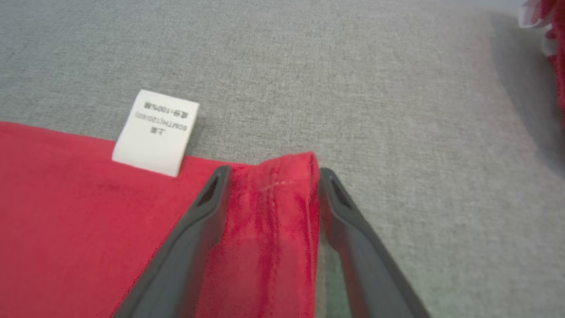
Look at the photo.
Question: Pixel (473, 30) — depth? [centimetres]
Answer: It's roughly 16.7 cm from the lens.

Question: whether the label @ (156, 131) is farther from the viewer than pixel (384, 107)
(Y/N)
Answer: N.

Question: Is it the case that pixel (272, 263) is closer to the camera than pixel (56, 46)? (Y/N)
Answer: Y.

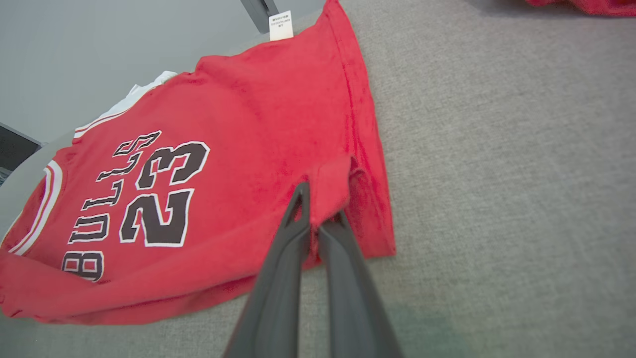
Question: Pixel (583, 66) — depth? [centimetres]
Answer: It's roughly 13.3 cm from the lens.

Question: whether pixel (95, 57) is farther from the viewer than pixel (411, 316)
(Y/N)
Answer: Y.

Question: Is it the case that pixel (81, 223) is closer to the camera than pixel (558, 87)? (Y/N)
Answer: N.

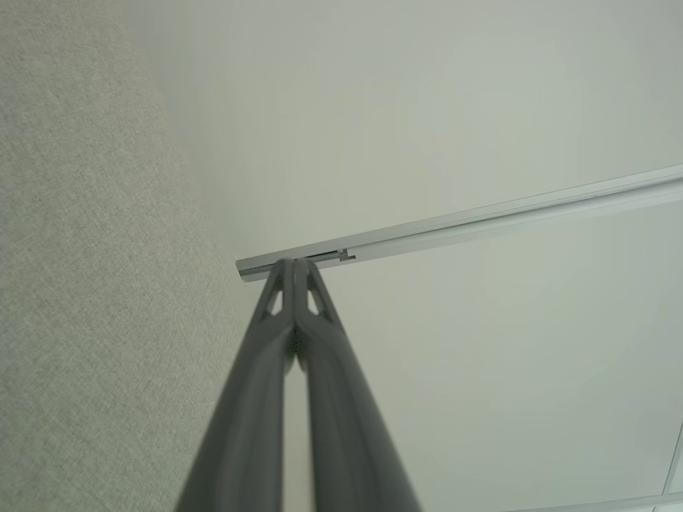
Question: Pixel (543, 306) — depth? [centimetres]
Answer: It's roughly 86.0 cm from the lens.

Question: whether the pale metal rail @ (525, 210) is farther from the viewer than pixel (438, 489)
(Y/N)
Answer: N.

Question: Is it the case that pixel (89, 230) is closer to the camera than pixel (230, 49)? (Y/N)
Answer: Y.

